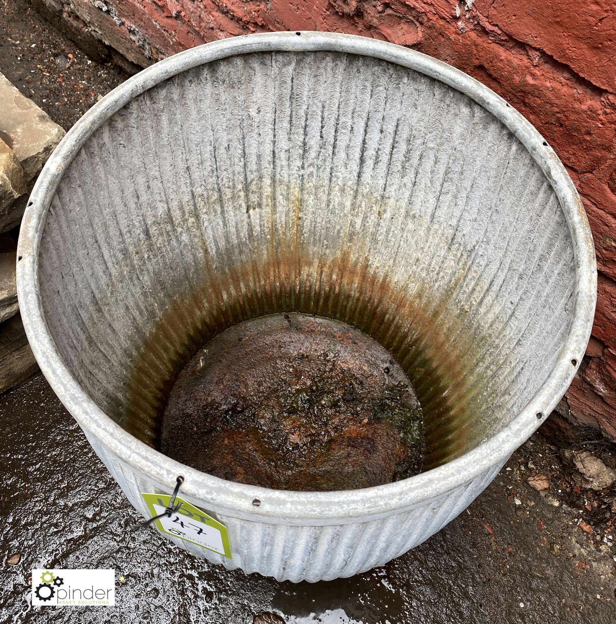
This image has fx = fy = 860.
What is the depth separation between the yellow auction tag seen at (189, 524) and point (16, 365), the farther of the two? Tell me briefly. My estimate is 27.9 cm.
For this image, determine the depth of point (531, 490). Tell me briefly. Looks like 86.9 cm.
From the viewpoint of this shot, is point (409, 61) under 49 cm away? nope
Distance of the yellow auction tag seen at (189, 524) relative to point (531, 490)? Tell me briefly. Around 40.6 cm.
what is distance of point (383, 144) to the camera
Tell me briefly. Estimated at 83.9 cm.
